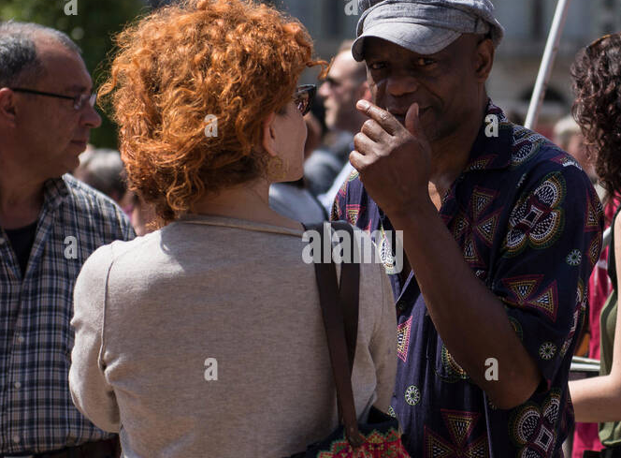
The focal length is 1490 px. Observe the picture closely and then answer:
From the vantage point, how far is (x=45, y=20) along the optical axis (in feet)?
94.4

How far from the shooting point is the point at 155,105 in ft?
8.39

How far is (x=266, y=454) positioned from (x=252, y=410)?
8cm

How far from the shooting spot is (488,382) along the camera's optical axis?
257 cm

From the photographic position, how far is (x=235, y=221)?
2.51 metres

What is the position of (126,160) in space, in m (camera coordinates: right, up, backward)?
(-0.32, 0.12, -2.62)

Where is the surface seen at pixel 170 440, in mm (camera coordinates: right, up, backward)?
(-236, -356, -2511)

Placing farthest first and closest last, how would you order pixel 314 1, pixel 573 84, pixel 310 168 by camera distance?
pixel 314 1
pixel 310 168
pixel 573 84

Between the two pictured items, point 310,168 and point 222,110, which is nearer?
point 222,110

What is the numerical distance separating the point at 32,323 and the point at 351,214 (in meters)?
1.03

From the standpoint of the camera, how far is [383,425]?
2.47 m

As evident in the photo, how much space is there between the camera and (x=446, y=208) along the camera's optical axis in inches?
110

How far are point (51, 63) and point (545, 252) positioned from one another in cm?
160

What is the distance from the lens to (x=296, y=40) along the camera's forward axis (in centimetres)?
263

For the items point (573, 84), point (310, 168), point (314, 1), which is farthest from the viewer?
point (314, 1)

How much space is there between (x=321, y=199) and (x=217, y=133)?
13.4ft

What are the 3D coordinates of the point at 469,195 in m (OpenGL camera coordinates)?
(0.30, 0.06, -2.78)

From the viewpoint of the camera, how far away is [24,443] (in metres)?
3.58

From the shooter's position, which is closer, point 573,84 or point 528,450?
point 528,450

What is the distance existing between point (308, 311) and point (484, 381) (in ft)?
1.14

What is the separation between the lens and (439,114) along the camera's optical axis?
9.13 feet

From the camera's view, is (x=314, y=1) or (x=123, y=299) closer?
(x=123, y=299)

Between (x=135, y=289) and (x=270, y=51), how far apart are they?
0.46 metres
